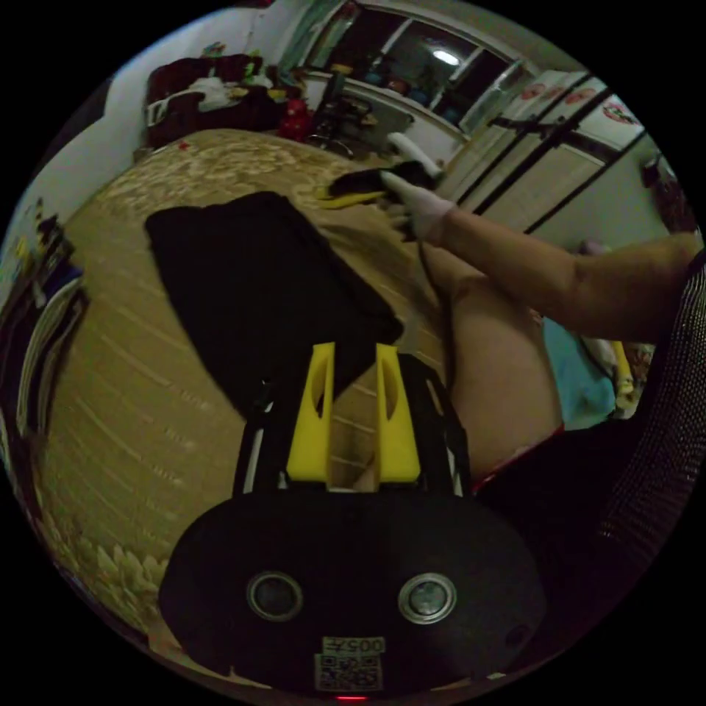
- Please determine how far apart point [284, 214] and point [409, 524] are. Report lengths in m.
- 0.534 m
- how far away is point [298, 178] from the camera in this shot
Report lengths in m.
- 0.496 m
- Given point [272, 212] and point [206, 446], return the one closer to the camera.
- point [206, 446]
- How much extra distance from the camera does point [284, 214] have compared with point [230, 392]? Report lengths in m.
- 0.124 m
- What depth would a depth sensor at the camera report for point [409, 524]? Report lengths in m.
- 0.044 m
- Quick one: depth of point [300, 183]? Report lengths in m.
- 0.487 m
